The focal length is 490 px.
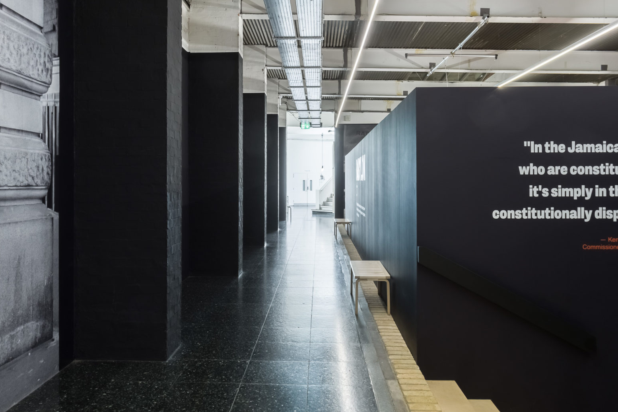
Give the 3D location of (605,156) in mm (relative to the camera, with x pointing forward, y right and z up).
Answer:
(4064, 2455, 420)

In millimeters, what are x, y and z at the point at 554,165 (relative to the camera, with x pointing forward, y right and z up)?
(4128, 2073, 349)

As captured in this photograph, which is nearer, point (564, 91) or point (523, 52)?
point (564, 91)

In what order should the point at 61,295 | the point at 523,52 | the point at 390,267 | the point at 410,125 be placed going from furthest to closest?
the point at 523,52, the point at 390,267, the point at 410,125, the point at 61,295

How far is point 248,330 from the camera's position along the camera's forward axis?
4773 millimetres

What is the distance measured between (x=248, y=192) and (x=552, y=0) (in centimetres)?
660

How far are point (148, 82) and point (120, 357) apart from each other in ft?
7.24

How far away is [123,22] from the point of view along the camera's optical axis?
3.75 meters

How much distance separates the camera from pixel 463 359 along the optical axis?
4318 mm

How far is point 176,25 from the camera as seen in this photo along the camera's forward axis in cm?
401

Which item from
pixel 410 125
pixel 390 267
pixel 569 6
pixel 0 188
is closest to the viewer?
pixel 0 188

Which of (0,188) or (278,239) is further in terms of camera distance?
(278,239)

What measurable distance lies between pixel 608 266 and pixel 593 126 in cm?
119

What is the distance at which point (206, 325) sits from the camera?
494 cm

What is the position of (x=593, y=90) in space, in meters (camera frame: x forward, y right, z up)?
(4.03, 2.36, 0.97)

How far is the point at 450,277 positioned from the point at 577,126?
165 centimetres

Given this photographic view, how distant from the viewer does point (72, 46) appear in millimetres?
3737

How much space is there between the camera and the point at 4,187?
297 cm

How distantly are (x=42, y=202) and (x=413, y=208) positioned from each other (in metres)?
2.97

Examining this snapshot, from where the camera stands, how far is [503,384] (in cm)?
436

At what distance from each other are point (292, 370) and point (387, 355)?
39.1 inches

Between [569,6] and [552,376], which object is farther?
[569,6]

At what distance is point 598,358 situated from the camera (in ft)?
14.3
